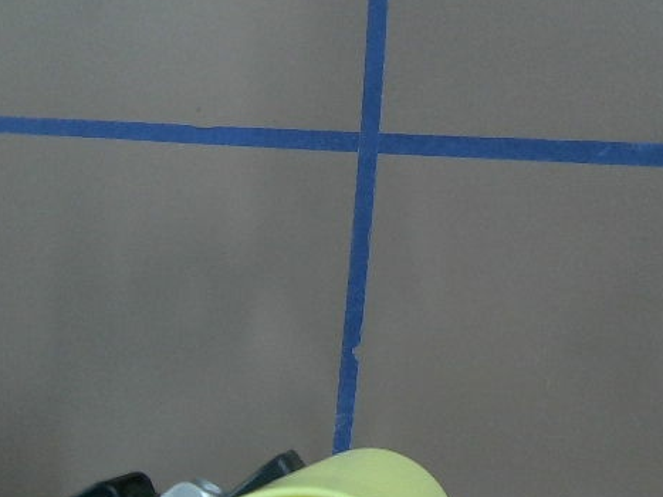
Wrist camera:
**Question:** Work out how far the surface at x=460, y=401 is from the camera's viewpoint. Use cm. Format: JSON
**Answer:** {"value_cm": 30.8}

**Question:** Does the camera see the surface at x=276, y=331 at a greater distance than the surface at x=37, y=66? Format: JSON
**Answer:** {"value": false}

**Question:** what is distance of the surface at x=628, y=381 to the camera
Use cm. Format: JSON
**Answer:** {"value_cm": 28.0}

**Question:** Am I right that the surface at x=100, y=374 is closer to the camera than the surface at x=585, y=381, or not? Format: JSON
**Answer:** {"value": false}

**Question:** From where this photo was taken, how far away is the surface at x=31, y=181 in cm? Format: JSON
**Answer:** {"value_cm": 40.1}

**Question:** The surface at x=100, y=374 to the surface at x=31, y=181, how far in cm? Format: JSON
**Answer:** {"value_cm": 12.1}

